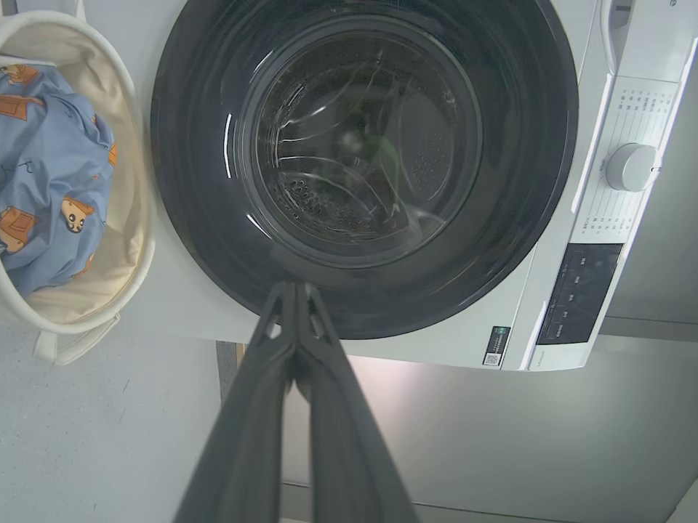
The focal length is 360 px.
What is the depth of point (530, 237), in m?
0.419
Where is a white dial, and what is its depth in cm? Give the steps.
Pixel: (630, 166)
Opposite edges: (623, 190), (634, 143)
Size in the image = √((634 − 623)² + (190 − 143)²) = 48 px
Actual size ≈ 5.6 cm
Distance from the camera = focal length × actual size / size in the image = 360 × 5.6 / 48 = 42.0 cm
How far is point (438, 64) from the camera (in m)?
0.414
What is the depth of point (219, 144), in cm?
45.8
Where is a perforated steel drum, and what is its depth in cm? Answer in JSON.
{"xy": [350, 188], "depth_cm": 49.4}
